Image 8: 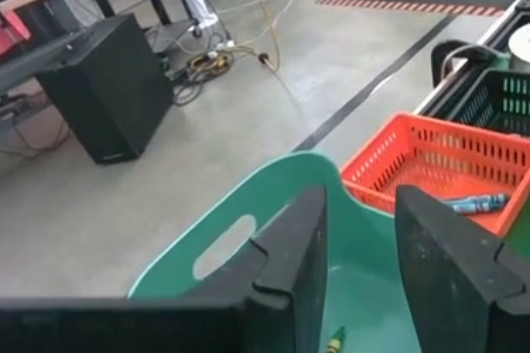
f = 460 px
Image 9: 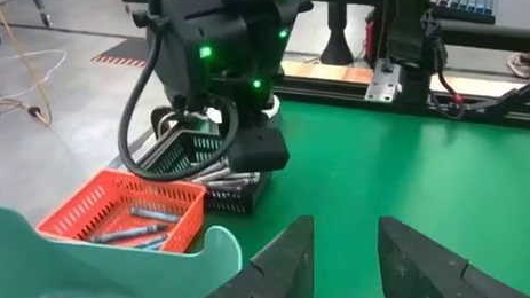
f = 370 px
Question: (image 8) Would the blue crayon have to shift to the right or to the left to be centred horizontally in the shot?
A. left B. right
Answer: A.

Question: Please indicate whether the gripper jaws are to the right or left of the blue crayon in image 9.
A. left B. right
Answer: B.

